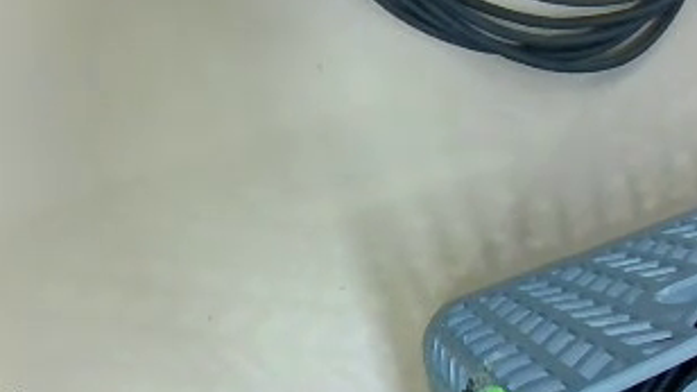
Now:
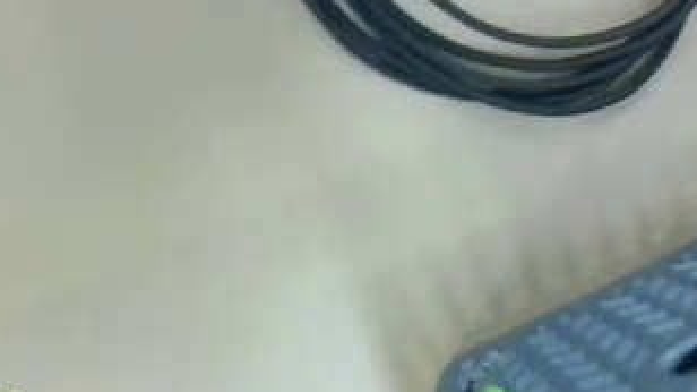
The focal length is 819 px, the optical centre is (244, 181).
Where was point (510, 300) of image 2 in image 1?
[503, 251]
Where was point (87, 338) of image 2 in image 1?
[80, 251]
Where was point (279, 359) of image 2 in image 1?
[271, 289]
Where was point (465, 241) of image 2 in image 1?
[462, 187]
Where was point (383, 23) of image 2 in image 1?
out of view
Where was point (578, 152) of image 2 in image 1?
[575, 112]
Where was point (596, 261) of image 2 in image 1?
[587, 222]
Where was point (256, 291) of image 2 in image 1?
[255, 216]
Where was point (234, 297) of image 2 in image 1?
[232, 221]
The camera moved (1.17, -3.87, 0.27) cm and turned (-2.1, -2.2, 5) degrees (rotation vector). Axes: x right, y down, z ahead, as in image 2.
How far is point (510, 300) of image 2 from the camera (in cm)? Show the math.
In image 1: (503, 251)
Lens distortion: too large to triangulate
Estimated depth ~ 29.9 cm
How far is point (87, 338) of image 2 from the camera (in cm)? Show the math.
In image 1: (80, 251)
Lens distortion: small
Without the rotation = (80, 251) rotated by (2.1, 2.2, -5) degrees = (118, 233)
Disparity in y = 233 - 338 = -105 px
Pixels from centre = 233 - 181 = 52 px
Depth = (focal length * move down - pixels from centre * move ahead) / disparity = (819 * (-3.87) - 52 * 0.27) / (-105) = (-3169.53 - 14.04) / (-105) = -3183.57 / (-105) = 30.3 cm
